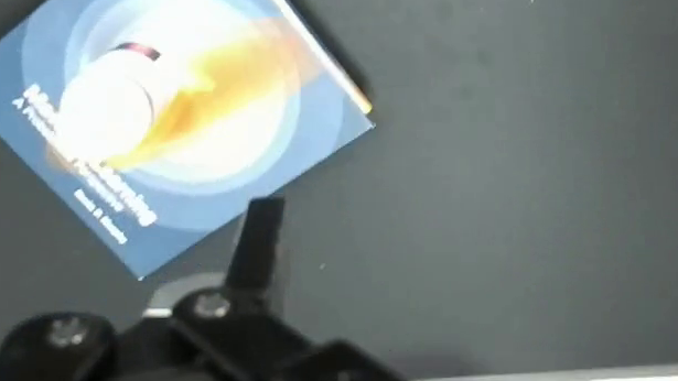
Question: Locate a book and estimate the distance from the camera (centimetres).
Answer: [178, 209], 63 cm

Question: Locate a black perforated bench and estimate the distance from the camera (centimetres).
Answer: Can't see any black perforated bench

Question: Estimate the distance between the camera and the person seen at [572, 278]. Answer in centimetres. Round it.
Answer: Not found

